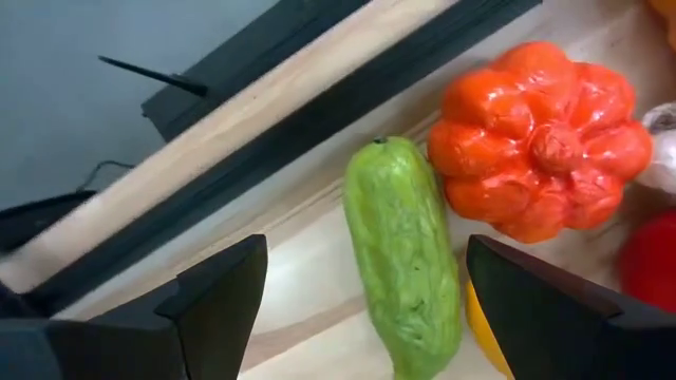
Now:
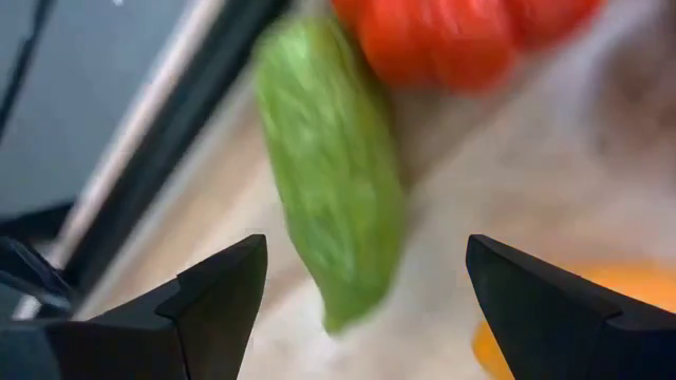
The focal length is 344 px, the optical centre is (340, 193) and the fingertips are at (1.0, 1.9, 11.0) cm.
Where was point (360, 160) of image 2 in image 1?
[445, 263]
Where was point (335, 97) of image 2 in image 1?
[430, 215]
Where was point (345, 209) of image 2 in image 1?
[436, 300]
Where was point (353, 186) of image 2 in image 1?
[438, 284]
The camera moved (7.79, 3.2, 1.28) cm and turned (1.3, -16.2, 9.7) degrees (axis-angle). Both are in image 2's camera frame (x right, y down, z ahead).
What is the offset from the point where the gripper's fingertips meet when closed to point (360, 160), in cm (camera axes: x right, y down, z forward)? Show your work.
Match in image 1: (445, 263)
Lens distortion: small
Without the rotation = (445, 263) rotated by (-1.3, 16.2, -9.7) degrees = (579, 252)
Parallax in x = 579 − 360 = 219 px
Pixels from centre = 579 − 340 = 239 px
Depth = (focal length × move right − pixels from centre × move ahead) / parallax = (344 × 7.79 − 239 × 1.28) / 219 = (2679.76 − 305.92) / 219 = 2373.84 / 219 = 10.8 cm
Right of the camera = (x − centre x) × depth / focal length = (360 − 340) × 10.8 / 344 = 0.6 cm
Down from the camera = (y − centre y) × depth / focal length = (160 − 193) × 10.8 / 344 = -1.0 cm
Offset = (right, down, depth) − fingertips = (0.6, -1.0, 10.8) − (1.0, 1.9, 11.0) = (-0.4, -2.9, -0.2) cm
Would closing now pinch that exact spot? no
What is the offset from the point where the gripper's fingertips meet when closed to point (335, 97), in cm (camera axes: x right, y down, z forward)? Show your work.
Match in image 1: (430, 215)
Lens distortion: small
Without the rotation = (430, 215) rotated by (-1.3, 16.2, -9.7) degrees = (549, 200)
Parallax in x = 549 − 335 = 214 px
Pixels from centre = 549 − 340 = 209 px
Depth = (focal length × move right − pixels from centre × move ahead) / parallax = (344 × 7.79 − 209 × 1.28) / 214 = (2679.76 − 267.52) / 214 = 2412.24 / 214 = 11.3 cm
Right of the camera = (x − centre x) × depth / focal length = (335 − 340) × 11.3 / 344 = -0.2 cm
Down from the camera = (y − centre y) × depth / focal length = (97 − 193) × 11.3 / 344 = -3.2 cm
Offset = (right, down, depth) − fingertips = (-0.2, -3.2, 11.3) − (1.0, 1.9, 11.0) = (-1.2, -5.1, 0.3) cm
Would closing now pinch that exact spot? no
